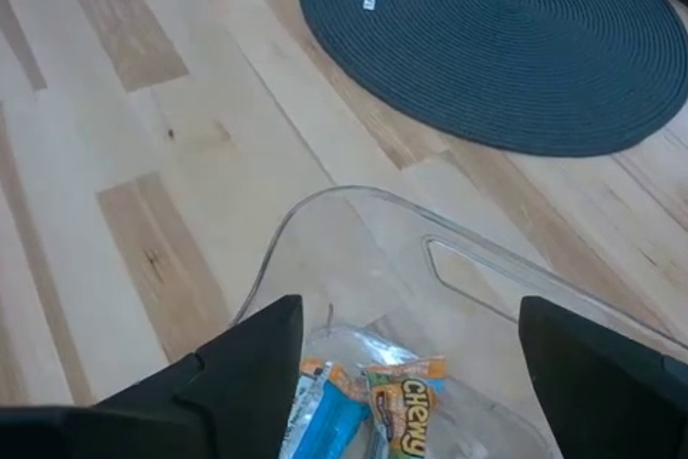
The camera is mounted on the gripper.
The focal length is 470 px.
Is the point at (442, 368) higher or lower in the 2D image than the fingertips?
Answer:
Lower.
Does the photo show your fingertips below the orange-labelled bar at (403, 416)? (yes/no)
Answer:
No.
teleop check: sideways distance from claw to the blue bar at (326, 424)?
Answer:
3.0cm left.
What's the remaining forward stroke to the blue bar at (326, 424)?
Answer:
6.9cm.
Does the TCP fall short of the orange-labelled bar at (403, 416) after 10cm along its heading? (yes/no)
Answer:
No.
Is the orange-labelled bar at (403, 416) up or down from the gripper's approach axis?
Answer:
Down.
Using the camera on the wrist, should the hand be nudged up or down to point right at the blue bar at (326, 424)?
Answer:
Down.
